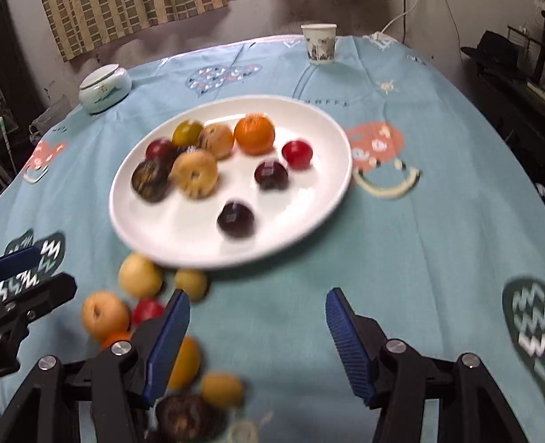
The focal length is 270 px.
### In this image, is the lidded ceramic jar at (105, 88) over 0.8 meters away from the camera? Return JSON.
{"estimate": false}

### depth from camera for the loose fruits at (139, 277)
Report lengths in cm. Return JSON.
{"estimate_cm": 19.7}

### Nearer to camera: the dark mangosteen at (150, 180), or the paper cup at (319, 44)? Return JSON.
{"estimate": "dark mangosteen"}

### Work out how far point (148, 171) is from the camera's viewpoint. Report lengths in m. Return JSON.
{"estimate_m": 0.260}

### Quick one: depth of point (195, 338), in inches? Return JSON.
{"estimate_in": 7.4}

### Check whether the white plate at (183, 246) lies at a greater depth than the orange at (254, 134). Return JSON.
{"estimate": false}

